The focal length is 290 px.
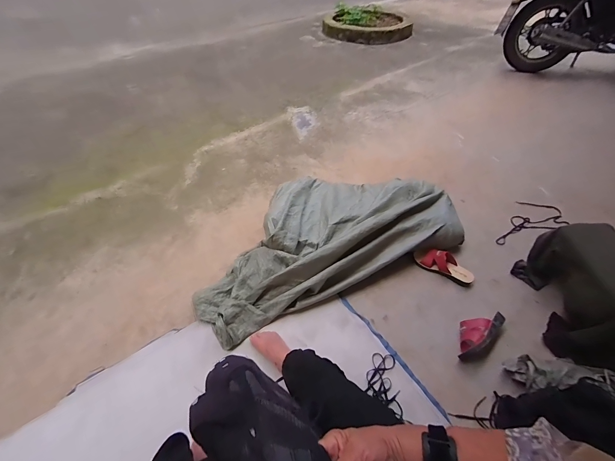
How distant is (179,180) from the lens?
5.128 ft

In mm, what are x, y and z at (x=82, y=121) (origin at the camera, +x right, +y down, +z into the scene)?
(-1565, -761, 2019)

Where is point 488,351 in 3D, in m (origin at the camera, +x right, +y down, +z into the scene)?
(0.590, 0.394, 0.934)

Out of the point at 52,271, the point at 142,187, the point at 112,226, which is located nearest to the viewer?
the point at 52,271

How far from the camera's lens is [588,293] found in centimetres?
93.7

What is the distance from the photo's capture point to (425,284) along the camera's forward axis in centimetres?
111.6

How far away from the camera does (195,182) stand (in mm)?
1564

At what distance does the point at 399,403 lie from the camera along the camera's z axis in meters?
0.838

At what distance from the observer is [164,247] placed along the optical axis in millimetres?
1211

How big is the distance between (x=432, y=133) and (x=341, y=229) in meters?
1.043

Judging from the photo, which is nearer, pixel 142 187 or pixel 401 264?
pixel 401 264

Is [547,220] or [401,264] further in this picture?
[547,220]

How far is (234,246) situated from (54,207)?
102.2 cm

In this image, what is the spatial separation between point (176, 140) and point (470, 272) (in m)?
1.872

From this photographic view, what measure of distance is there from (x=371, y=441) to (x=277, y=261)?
739mm

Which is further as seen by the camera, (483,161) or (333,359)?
(483,161)

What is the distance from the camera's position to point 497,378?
880 millimetres

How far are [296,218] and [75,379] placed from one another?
87.2 centimetres

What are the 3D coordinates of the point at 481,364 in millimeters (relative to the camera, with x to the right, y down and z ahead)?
(552, 423, 908)

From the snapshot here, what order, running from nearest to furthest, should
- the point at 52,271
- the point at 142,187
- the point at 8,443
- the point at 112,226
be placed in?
the point at 8,443, the point at 52,271, the point at 112,226, the point at 142,187

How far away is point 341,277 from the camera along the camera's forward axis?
40.66 inches

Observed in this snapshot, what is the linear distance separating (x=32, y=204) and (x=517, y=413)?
2.171 metres

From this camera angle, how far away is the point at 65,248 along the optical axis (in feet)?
4.128
